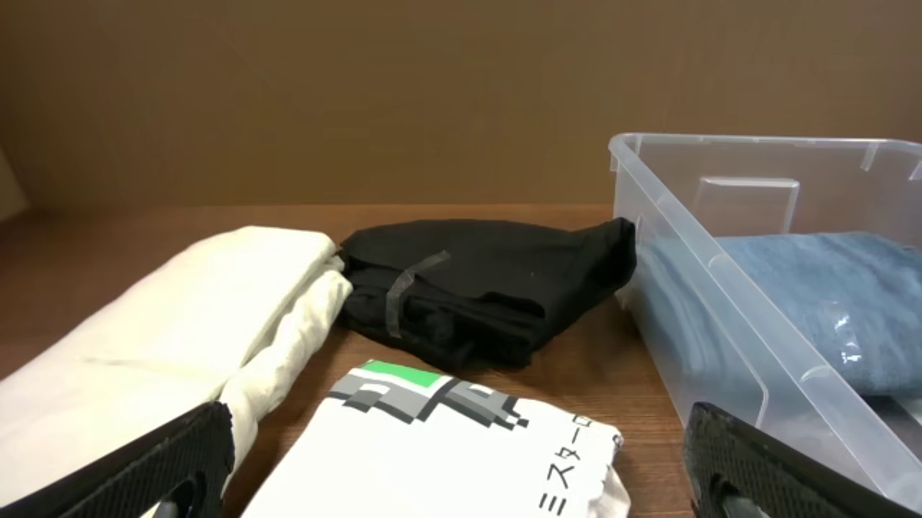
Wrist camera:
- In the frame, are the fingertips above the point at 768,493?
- Yes.
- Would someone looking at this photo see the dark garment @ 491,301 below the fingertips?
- No.
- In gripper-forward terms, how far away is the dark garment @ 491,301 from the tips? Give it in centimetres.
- 22.0 centimetres.
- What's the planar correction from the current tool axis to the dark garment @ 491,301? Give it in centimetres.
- Right 2.1 centimetres, down 10.3 centimetres.
